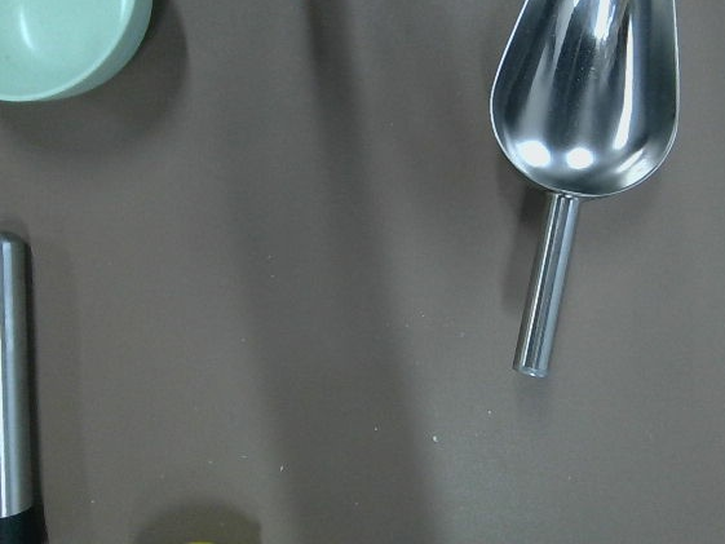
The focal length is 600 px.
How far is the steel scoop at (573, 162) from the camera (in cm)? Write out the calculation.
Real size ≈ 7.7 cm
Edges: (511, 162), (663, 162)
Size in the image = 663 − 511 = 152 px
Depth = focal length × real size ÷ size in the image = 600 × 7.7 ÷ 152 = 30.4 cm
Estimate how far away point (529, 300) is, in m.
0.307
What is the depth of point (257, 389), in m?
0.369
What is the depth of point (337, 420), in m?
0.365
